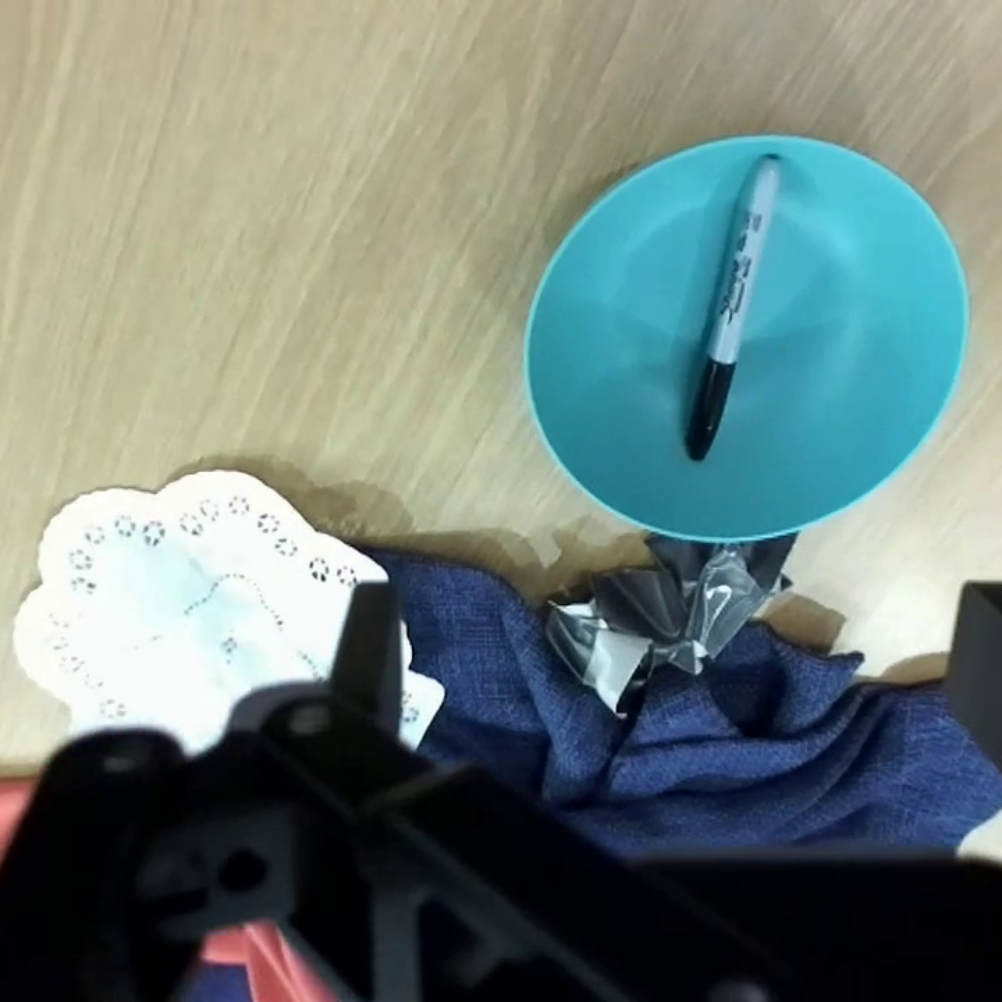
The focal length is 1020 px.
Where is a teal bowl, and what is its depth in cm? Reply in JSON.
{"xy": [853, 343], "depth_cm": 45.1}
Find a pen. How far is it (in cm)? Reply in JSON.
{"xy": [760, 192], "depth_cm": 40.7}
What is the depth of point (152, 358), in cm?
48.2
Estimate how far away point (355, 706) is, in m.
0.123
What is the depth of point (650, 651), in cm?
49.8
